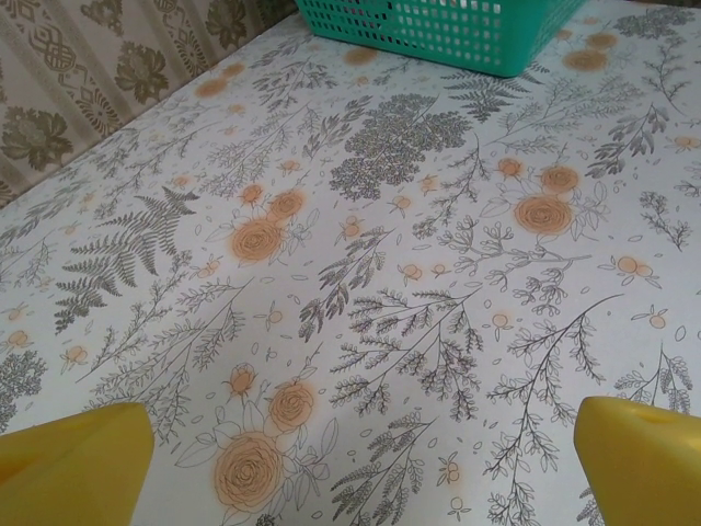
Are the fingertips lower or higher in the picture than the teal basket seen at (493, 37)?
Lower.
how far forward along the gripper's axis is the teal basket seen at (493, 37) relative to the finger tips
0.371 metres.
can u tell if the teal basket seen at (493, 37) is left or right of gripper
Right.
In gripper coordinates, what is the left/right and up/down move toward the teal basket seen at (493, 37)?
0.125 metres to the right, then 0.089 metres up.
